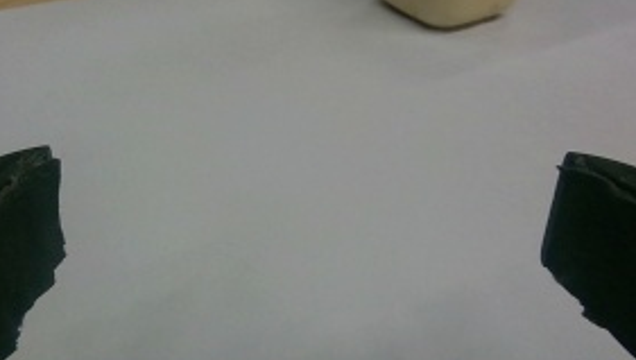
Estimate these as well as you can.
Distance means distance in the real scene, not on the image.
Point 465,69 and point 143,130 are 7.9 inches apart.
Point 512,50 and point 200,87 are 8.1 inches apart.
Point 109,80 and point 234,121 are 3.5 inches apart.
